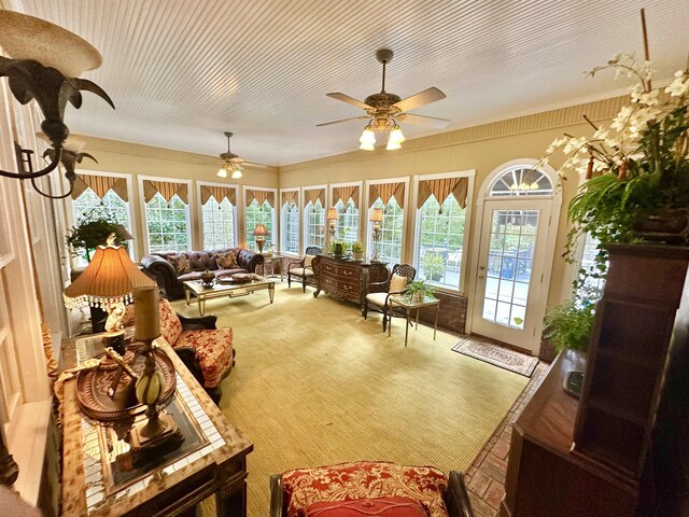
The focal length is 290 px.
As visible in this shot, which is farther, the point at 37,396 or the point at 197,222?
the point at 197,222

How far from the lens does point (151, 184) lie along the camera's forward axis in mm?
5676

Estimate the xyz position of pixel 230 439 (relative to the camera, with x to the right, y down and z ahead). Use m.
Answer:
(-0.47, 0.76, 1.19)

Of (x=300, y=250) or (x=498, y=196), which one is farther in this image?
(x=300, y=250)

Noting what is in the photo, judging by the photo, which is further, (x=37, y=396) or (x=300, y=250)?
(x=300, y=250)

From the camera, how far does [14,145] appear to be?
4.43 feet

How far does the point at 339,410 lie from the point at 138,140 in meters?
5.86

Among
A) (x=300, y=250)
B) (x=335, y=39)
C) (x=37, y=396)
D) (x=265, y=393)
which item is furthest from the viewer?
(x=300, y=250)

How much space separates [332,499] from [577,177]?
12.7 feet

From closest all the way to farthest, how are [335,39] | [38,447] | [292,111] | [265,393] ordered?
[38,447] → [335,39] → [265,393] → [292,111]

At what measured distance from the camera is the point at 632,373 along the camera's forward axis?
1.19 metres

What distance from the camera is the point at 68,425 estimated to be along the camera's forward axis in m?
1.23

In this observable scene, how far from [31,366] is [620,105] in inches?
191

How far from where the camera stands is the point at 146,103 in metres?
3.51

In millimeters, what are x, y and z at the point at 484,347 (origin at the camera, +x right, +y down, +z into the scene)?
(1883, 1190, 3844)

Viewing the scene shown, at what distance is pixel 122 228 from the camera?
3908 millimetres

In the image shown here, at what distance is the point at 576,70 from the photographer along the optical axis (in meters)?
2.53

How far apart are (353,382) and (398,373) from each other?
1.78 ft

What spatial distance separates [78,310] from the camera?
14.9 feet

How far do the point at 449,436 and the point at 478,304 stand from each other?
229 centimetres

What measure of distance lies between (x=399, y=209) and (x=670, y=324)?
4178 millimetres

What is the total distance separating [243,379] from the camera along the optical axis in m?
2.92

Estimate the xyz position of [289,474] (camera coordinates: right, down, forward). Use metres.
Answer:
(-0.23, 0.88, 1.18)
